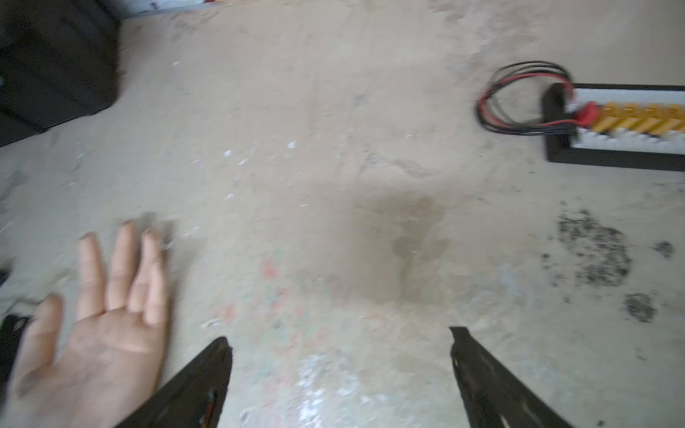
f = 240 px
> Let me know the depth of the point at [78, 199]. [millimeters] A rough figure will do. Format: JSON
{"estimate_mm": 268}
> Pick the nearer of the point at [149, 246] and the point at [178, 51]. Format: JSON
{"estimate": "point at [149, 246]"}
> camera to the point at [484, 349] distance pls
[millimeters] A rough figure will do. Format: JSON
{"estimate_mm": 84}
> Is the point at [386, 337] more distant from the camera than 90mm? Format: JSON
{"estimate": true}
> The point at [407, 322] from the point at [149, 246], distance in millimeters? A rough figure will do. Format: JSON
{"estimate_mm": 238}
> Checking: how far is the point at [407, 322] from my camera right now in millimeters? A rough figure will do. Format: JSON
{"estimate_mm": 191}
